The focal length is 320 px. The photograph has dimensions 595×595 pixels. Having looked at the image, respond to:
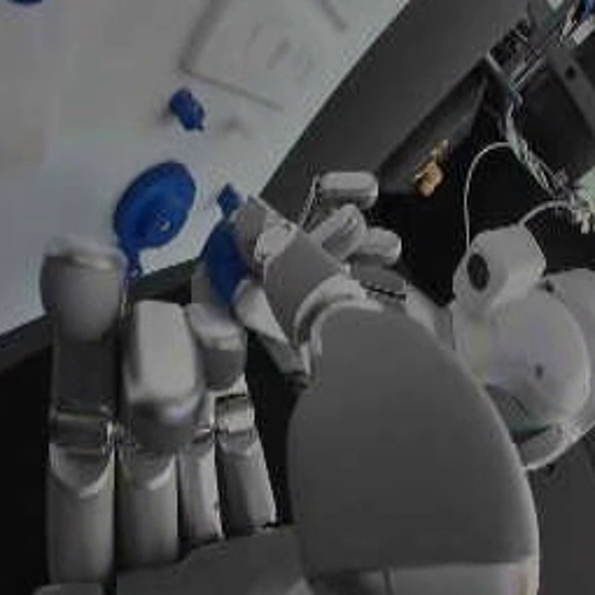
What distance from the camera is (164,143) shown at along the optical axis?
0.557ft

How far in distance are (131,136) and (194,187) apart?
0.210ft

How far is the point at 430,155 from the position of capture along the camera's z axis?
4.875 ft

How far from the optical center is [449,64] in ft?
1.36

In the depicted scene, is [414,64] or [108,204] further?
[414,64]

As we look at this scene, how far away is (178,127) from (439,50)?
35.8cm

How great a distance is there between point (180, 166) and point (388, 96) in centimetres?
29.7

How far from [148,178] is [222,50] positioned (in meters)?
0.07

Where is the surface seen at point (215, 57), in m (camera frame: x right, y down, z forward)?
(-0.039, -0.099, 0.141)

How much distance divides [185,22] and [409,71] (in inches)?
12.63

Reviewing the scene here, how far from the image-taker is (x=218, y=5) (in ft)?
0.40

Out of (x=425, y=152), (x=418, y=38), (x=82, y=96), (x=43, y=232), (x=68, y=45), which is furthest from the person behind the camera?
(x=425, y=152)

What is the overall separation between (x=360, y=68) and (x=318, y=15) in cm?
11.4

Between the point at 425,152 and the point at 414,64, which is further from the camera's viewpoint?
the point at 425,152

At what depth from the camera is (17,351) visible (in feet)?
0.60

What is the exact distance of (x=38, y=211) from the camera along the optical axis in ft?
0.41

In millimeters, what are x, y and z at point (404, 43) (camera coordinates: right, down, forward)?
(111, -211, 280)

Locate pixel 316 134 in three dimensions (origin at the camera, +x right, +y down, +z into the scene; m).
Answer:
(0.021, -0.139, 0.321)

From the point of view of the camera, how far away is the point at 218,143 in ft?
0.69

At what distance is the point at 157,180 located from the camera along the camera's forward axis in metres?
0.17

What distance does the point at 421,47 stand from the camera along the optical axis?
31.0 centimetres

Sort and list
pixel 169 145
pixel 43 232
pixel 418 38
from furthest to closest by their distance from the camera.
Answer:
pixel 418 38
pixel 169 145
pixel 43 232

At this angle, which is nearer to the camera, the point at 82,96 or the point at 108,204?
the point at 82,96
